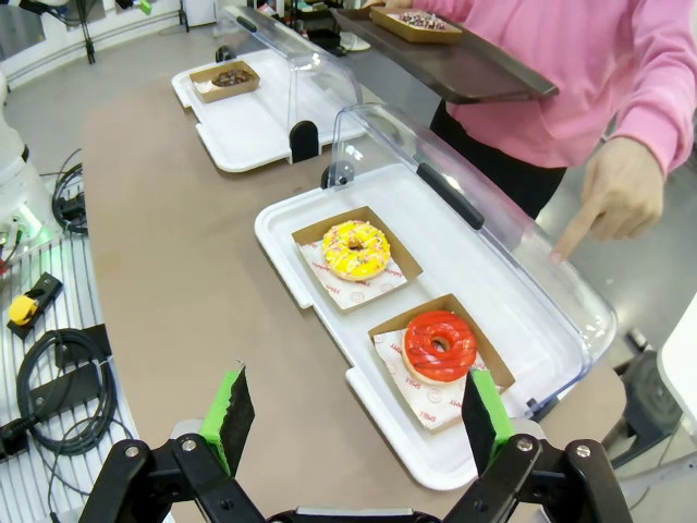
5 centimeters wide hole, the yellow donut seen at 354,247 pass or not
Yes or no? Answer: no
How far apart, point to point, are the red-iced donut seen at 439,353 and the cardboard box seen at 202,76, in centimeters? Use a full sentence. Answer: Taking depth into account, the red-iced donut seen at 439,353 and the cardboard box seen at 202,76 are 83.9 centimeters apart.
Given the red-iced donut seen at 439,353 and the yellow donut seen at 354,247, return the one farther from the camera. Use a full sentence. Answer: Depth comparison of the red-iced donut seen at 439,353 and the yellow donut seen at 354,247: the farther is the yellow donut.
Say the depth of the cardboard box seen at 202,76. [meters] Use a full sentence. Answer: The camera sees the cardboard box seen at 202,76 at a depth of 0.843 meters.
